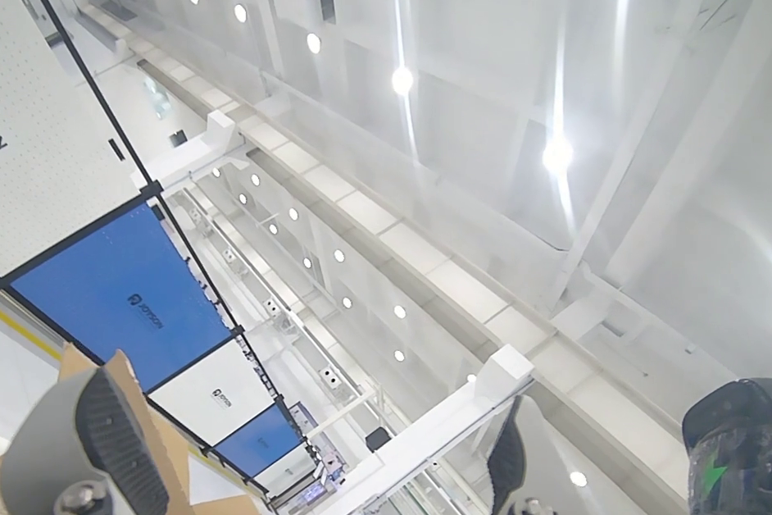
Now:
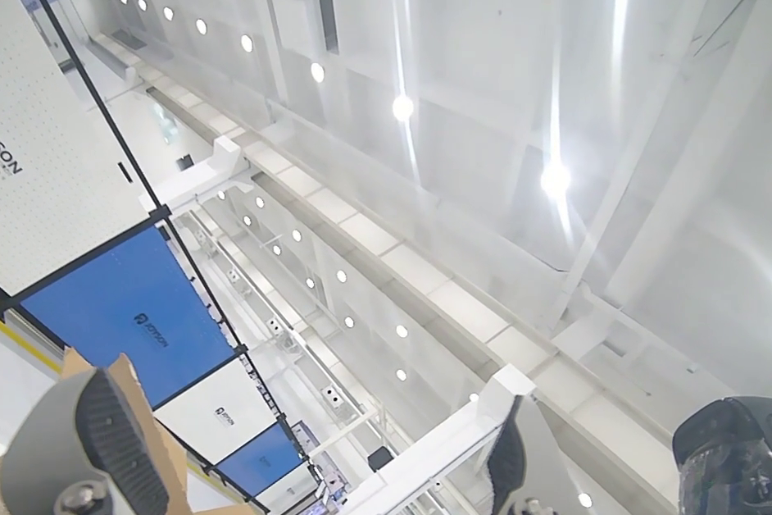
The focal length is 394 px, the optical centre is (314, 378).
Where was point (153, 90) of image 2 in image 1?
[144, 63]
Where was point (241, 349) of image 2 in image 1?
[237, 330]
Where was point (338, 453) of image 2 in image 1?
[336, 433]
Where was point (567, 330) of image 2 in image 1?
[566, 311]
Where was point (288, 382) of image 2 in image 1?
[285, 363]
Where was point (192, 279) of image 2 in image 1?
[187, 259]
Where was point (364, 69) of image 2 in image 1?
[362, 40]
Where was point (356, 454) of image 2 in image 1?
[353, 435]
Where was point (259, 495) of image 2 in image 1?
[257, 476]
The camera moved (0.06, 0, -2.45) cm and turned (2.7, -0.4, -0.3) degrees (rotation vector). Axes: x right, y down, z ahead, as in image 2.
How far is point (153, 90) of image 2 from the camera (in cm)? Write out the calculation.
In image 1: (144, 63)
Lens distortion: too large to triangulate
Estimated depth ≈ 842.4 cm
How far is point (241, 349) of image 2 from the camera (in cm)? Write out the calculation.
In image 1: (237, 330)
Lens distortion: small
Without the rotation = (237, 330) rotated by (-2.7, 0.4, 0.3) degrees = (240, 348)
Parallax in x = 240 - 241 = -1 px, too small to triangulate
Estimated depth ≈ 356.8 cm
